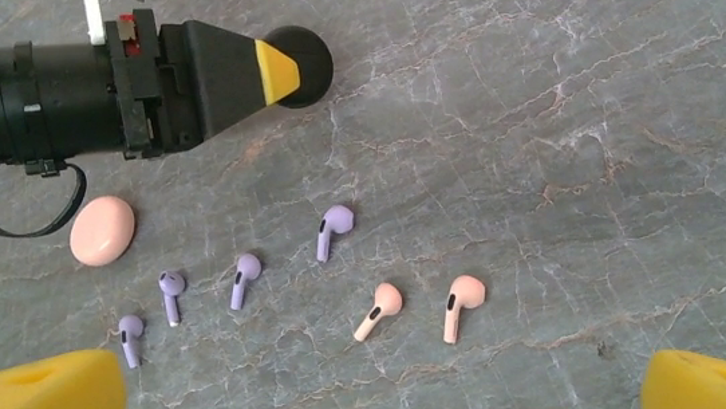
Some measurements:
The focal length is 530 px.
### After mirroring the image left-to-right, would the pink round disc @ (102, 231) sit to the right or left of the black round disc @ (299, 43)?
right

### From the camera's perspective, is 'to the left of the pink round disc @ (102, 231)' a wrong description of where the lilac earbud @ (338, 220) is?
yes

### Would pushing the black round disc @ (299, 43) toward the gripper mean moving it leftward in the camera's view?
no

